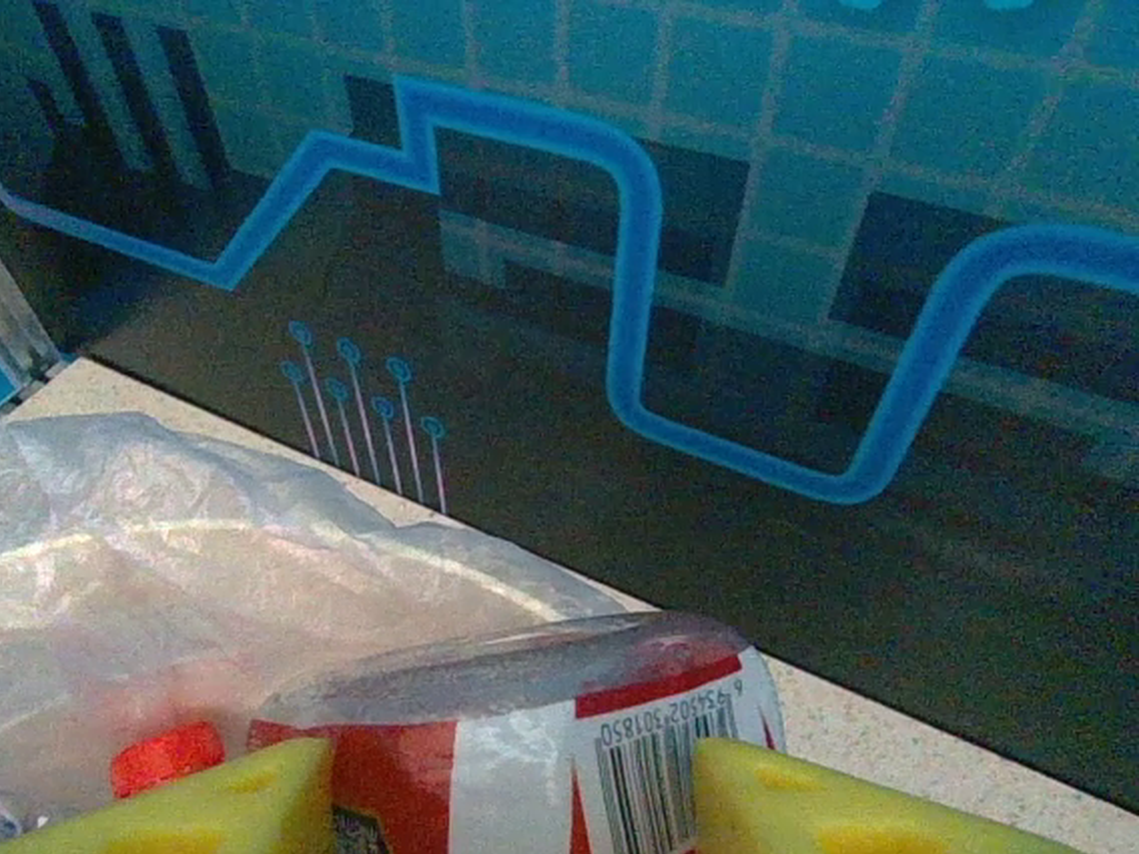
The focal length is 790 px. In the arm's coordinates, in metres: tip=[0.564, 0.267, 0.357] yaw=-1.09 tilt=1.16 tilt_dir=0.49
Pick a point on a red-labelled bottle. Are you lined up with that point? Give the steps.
Red-labelled bottle: at (518, 732)
Where the gripper would land if it went straight down: (511, 780)
Offset right in the picture ≈ 0.001 m
Offset up in the picture ≈ 0.000 m
Picture right, in the arm's axes = (cos(yaw), sin(yaw)) = (cos(-1.09), sin(-1.09)) = (0.462, -0.887)
Picture up, in the arm's axes = (-sin(yaw), cos(yaw)) = (0.887, 0.462)
Move = offset right · picture right + offset up · picture up = 0.001 · (0.462, -0.887) + 0.000 · (0.887, 0.462) = (0.000, -0.001) m
Goal = tip + move = (0.564, 0.267) + (0.000, -0.001) = (0.564, 0.266) m
Distance to move = √(0.000² + (-0.001)²) = 0.001 m
Lined up (within 0.02 m)? 0.001 < 0.02, so yes
